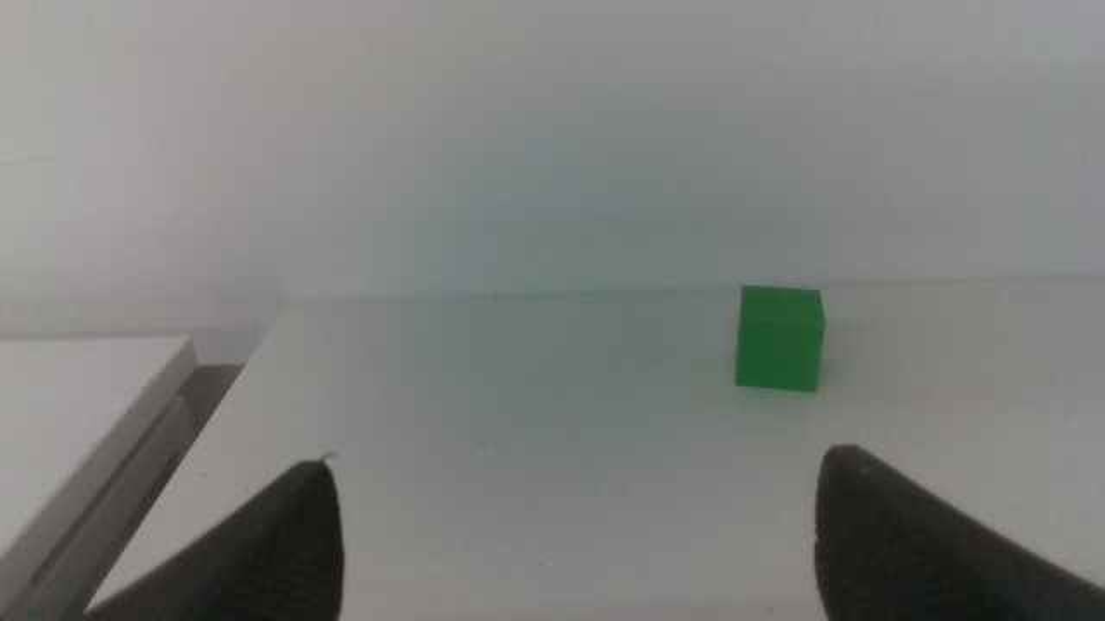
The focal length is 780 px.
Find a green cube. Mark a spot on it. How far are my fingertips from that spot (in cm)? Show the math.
Where the fingertips would meet: at (578, 514), depth ≈ 11.9 cm
Green cube: at (781, 335), depth ≈ 49.8 cm
Forward = object depth − fingertip depth = 49.8 − 11.9 = 37.9 cm
Right of the fingertips ≈ 14.2 cm
Down from the fingertips ≈ -1.5 cm
Straight-line distance = √(forward² + right² + down²) = √(37.9² + 14.2² + (-1.5)²) = 40.5 cm
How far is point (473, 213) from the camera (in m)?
0.628
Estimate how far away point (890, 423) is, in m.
0.473
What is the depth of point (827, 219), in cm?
64.3
